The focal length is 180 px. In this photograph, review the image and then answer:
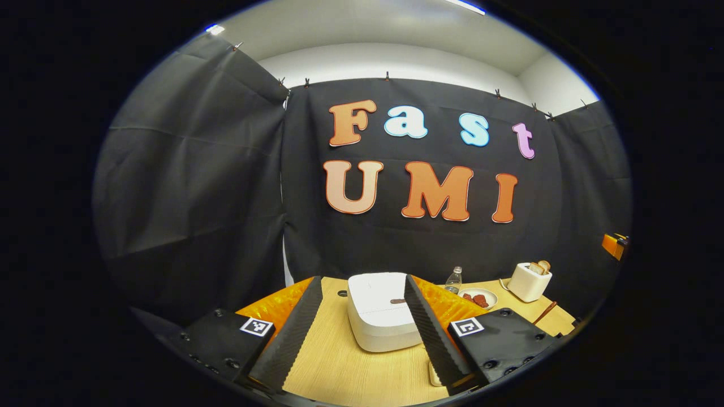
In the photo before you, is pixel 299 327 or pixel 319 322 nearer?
pixel 299 327

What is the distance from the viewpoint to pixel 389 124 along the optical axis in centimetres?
88.8

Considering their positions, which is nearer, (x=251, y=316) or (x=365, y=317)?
(x=251, y=316)

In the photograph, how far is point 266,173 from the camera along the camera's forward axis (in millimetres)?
888

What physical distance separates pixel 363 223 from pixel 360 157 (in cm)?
39.7

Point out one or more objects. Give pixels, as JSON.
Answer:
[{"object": "closed rice cooker", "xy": [379, 311]}]

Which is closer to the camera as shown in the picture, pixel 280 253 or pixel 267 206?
pixel 267 206

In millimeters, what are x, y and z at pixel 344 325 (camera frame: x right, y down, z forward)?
(-60, 472, 500)

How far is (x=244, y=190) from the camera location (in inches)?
28.73

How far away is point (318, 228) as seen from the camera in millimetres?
1047

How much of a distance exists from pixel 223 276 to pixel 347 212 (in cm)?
73.1

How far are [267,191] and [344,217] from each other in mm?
463

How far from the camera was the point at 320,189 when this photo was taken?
3.294 ft

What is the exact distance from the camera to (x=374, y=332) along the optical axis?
307mm

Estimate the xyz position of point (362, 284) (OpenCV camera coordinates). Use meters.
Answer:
(0.001, 0.272, 0.502)

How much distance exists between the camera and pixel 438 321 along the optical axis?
72 mm

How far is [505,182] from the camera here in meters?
0.771

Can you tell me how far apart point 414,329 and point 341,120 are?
1.108 metres
